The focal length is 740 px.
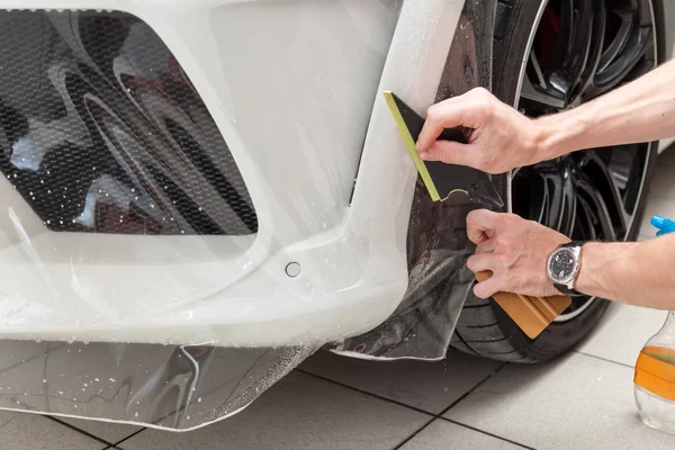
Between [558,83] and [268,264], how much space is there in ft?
2.41

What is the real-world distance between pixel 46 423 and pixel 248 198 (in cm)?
69

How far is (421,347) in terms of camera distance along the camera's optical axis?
1102 mm

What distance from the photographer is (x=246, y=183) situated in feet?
2.81

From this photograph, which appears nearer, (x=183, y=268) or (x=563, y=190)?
(x=183, y=268)

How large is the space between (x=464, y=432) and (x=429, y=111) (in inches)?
24.8

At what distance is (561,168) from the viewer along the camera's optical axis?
1.41 meters

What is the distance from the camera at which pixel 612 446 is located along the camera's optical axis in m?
1.24

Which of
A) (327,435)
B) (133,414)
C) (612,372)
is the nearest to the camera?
(133,414)

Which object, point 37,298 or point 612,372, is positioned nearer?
point 37,298

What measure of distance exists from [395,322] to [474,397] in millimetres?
430

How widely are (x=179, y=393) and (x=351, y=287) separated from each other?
0.26 meters

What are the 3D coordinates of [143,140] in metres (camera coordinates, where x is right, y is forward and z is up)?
(-0.23, 0.88, 0.10)

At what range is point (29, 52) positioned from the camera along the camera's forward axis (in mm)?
872

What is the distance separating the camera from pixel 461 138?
3.11 feet

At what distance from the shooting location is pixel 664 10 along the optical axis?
1.50m

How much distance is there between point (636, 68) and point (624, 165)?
0.23 metres

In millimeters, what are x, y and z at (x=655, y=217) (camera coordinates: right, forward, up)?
(544, 1267, 13)

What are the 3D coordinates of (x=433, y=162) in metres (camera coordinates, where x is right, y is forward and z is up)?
(0.12, 0.92, 0.08)

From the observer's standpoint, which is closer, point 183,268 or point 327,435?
point 183,268

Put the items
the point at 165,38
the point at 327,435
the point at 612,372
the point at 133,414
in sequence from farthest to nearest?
the point at 612,372, the point at 327,435, the point at 133,414, the point at 165,38

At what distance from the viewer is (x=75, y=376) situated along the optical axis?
0.94m

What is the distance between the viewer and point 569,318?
1.45 m
